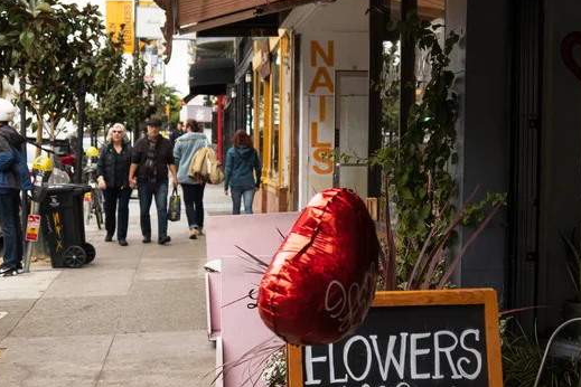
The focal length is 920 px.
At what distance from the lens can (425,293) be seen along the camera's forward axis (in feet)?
11.9

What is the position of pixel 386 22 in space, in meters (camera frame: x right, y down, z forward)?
(0.94, -1.67, 8.96)

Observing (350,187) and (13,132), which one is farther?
(350,187)

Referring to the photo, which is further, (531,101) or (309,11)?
(309,11)

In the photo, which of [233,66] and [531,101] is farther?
[233,66]

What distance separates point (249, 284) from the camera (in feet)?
16.3

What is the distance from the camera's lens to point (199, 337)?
308 inches

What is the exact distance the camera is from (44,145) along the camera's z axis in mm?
16724

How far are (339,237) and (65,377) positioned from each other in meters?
4.62

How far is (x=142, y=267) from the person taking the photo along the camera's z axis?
38.6 feet

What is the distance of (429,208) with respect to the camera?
5393 millimetres

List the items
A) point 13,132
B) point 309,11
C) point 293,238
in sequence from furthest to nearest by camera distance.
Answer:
point 309,11 → point 13,132 → point 293,238

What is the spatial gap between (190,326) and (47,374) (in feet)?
6.13

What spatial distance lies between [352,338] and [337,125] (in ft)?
33.2

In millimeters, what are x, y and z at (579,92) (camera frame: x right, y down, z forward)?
(1558, -547, 4931)

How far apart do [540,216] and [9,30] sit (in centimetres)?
393

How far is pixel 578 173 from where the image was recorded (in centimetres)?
497

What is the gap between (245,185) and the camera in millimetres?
14212

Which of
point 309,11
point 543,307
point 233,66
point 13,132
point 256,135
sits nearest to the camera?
point 543,307

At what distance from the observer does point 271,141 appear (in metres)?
18.1

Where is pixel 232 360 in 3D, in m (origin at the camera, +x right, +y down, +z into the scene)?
(-0.32, 0.91, 4.98)

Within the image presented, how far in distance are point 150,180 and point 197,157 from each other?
0.88 meters

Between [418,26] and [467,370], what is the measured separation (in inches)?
102
